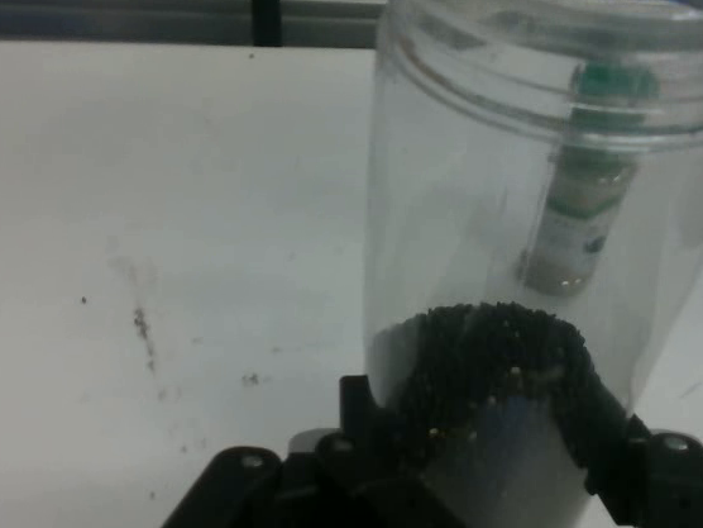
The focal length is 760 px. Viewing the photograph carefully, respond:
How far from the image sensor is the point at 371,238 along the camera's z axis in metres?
0.40

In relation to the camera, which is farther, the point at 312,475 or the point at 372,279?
the point at 372,279

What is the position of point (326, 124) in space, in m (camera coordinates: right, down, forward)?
(-0.015, -0.086, 0.471)

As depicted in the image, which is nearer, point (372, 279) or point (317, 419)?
point (317, 419)

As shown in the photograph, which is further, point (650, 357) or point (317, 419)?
point (650, 357)

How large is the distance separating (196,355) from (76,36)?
515mm

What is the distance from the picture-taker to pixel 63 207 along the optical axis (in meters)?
0.40

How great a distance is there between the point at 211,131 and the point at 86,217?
101mm

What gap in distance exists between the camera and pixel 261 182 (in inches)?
16.63

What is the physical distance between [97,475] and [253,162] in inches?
8.23

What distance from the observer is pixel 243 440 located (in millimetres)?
295

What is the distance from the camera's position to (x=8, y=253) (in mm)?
371

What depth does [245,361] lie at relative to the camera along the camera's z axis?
12.81 inches

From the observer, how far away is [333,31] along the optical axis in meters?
0.74

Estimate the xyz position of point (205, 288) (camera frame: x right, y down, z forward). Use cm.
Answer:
(-6.9, 1.1, 35.9)

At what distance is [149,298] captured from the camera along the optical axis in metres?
0.35

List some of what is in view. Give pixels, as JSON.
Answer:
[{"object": "dark grains", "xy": [497, 366]}, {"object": "jar", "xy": [548, 250]}]

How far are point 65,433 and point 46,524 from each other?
3.8 cm
